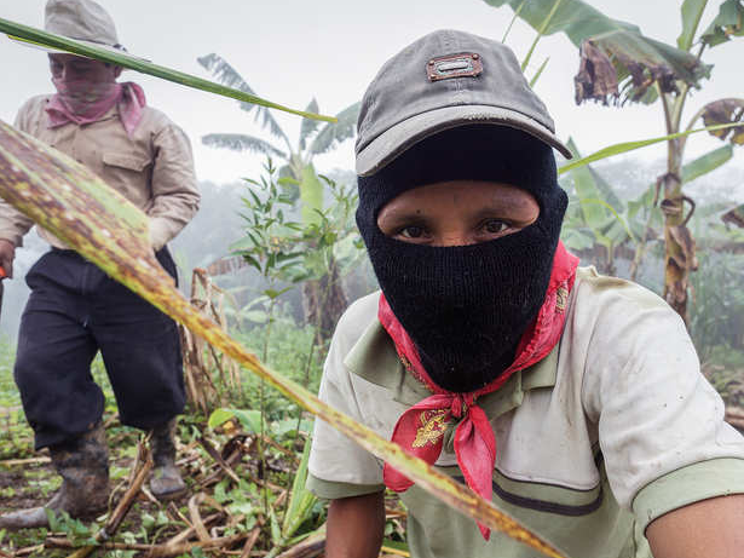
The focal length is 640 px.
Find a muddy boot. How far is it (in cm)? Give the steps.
Location: (165, 462)
Opposite edges: (163, 423), (167, 499)
Apparent size = sqrt((167 - 163)^2 + (499 - 423)^2) = 76 px
Physical size ≈ 19.8 cm
Distance = focal length * physical size / apparent size = 640 * 19.8 / 76 = 166.7 cm
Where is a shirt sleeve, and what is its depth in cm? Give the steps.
Location: (657, 410)
Opposite edges: (611, 292), (693, 500)
Apparent size = sqrt((693 - 611)^2 + (500 - 292)^2) = 224 px
Physical size ≈ 25.0 cm
Distance = focal length * physical size / apparent size = 640 * 25.0 / 224 = 71.4 cm
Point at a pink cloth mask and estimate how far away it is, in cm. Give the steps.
Location: (94, 103)
Opposite edges: (47, 104), (145, 102)
Apparent size = sqrt((145 - 47)^2 + (104 - 102)^2) = 98 px
Physical size ≈ 24.2 cm
Distance = focal length * physical size / apparent size = 640 * 24.2 / 98 = 158.0 cm
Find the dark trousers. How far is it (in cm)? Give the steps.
Location: (78, 338)
Opposite edges: (41, 258), (140, 427)
Apparent size = sqrt((140 - 41)^2 + (427 - 258)^2) = 196 px
Physical size ≈ 47.4 cm
Distance = focal length * physical size / apparent size = 640 * 47.4 / 196 = 154.8 cm
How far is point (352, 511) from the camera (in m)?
0.98
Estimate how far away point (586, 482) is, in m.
0.81
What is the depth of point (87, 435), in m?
1.52
